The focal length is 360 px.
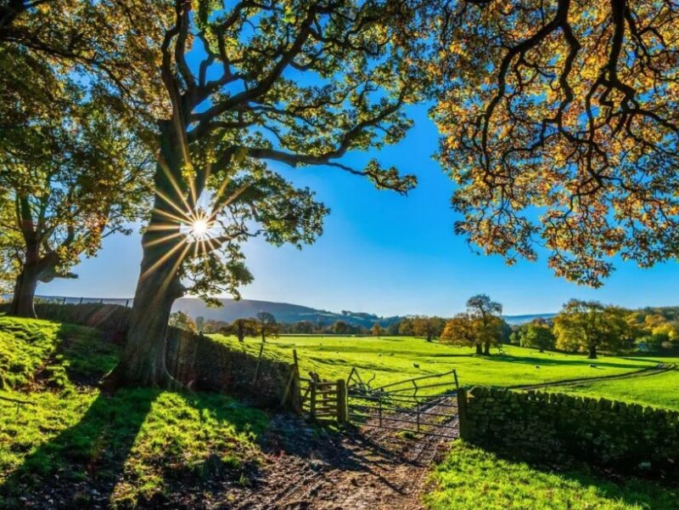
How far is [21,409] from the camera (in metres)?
8.62

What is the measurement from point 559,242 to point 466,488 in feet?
23.5

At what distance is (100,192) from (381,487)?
34.4 ft

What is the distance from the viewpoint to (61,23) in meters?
10.4

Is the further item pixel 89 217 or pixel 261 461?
pixel 89 217

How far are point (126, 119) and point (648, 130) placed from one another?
47.2ft

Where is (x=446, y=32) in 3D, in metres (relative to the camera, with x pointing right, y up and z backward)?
(2.82, 5.81, -9.42)

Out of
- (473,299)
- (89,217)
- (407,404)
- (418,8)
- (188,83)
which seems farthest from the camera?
(473,299)

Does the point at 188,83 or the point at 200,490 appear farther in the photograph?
the point at 188,83

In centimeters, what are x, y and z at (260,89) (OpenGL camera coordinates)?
(-293, 617, -1354)

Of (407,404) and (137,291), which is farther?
(407,404)

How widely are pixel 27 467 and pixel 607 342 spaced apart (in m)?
83.3

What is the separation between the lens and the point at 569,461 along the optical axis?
1102 centimetres

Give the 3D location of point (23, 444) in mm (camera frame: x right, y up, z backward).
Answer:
(-5979, -3575, -6907)

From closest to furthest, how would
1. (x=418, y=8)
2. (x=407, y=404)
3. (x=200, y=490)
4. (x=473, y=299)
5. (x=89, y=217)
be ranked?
(x=200, y=490), (x=418, y=8), (x=89, y=217), (x=407, y=404), (x=473, y=299)

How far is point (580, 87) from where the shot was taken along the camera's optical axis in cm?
1016

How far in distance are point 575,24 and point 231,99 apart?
11.3m

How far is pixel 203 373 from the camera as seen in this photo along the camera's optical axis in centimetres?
1686

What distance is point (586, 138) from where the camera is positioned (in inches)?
398

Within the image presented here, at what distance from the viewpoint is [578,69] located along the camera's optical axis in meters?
9.96

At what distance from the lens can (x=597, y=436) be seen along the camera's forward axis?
11003 millimetres

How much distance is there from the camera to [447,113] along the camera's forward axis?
10695 millimetres

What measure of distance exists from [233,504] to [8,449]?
4164 millimetres
